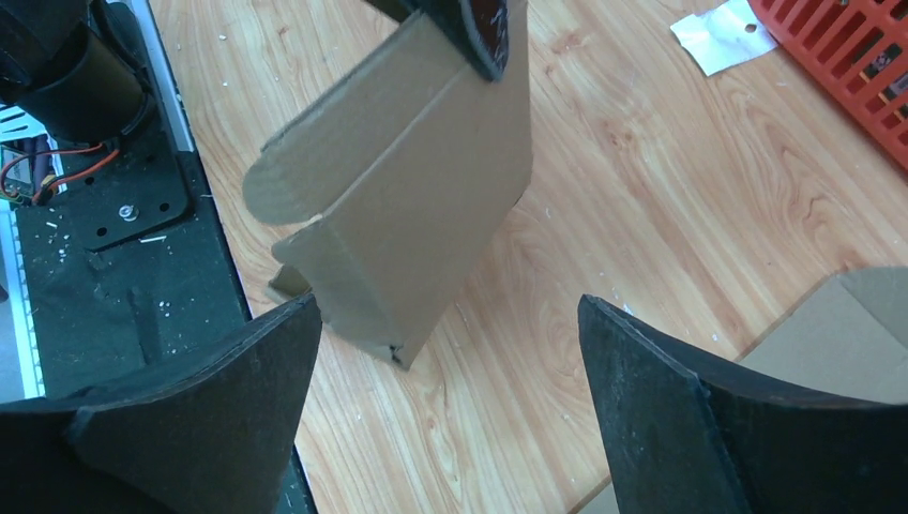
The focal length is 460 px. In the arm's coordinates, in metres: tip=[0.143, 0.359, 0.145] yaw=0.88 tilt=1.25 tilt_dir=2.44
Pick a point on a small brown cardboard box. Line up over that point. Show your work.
Small brown cardboard box: pixel (833, 350)
Going straight down, the gripper lands at: (439, 367)
Gap right in the picture ~ 0.236 m
Gap up in the picture ~ 0.008 m
Picture right, in the arm's axes = (cos(yaw), sin(yaw)) = (cos(0.88), sin(0.88)) = (0.637, 0.771)
Picture up, in the arm's axes = (-sin(yaw), cos(yaw)) = (-0.771, 0.637)
Move = gap right * picture right + gap up * picture up = 0.236 * (0.637, 0.771) + 0.008 * (-0.771, 0.637) = (0.144, 0.187) m
Goal = tip + move = (0.143, 0.359) + (0.144, 0.187) = (0.287, 0.546) m
Distance to move = sqrt(0.144**2 + 0.187**2) = 0.236 m
Lined up before the move (within 0.02 m)? 0.236 >= 0.02, so no
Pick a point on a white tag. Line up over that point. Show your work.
White tag: pixel (723, 36)
Going straight down, the gripper lands at: (439, 367)
Gap right in the picture ~ 0.219 m
Gap up in the picture ~ 0.247 m
Picture right, in the arm's axes = (cos(yaw), sin(yaw)) = (cos(0.88), sin(0.88)) = (0.637, 0.771)
Picture up, in the arm's axes = (-sin(yaw), cos(yaw)) = (-0.771, 0.637)
Move = gap right * picture right + gap up * picture up = 0.219 * (0.637, 0.771) + 0.247 * (-0.771, 0.637) = (-0.051, 0.326) m
Goal = tip + move = (0.143, 0.359) + (-0.051, 0.326) = (0.092, 0.685) m
Distance to move = sqrt((-0.051)**2 + 0.326**2) = 0.330 m
Lined up before the move (within 0.02 m)? 0.330 >= 0.02, so no
